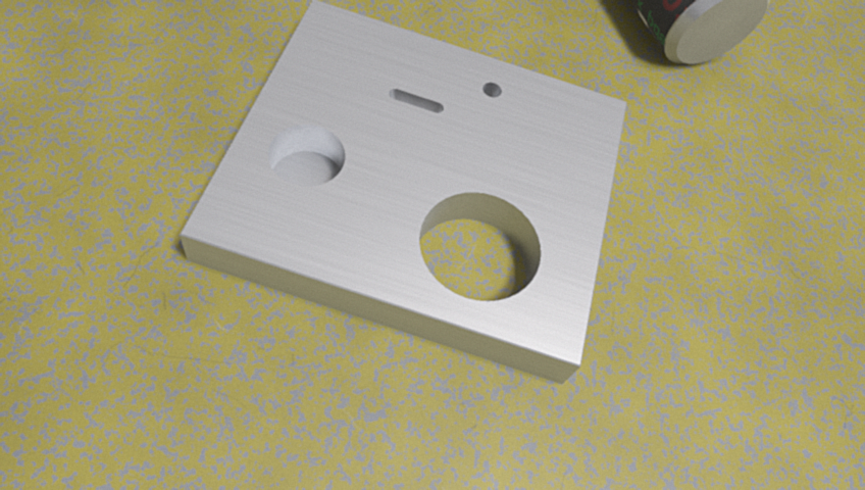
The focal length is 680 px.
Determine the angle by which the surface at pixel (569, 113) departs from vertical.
Roughly 90 degrees
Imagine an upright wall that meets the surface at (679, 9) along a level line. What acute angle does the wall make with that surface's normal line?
Roughly 70 degrees
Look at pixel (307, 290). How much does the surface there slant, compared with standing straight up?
Roughly 0 degrees
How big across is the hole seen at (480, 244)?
Roughly 5cm
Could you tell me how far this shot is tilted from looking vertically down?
Roughly 30 degrees
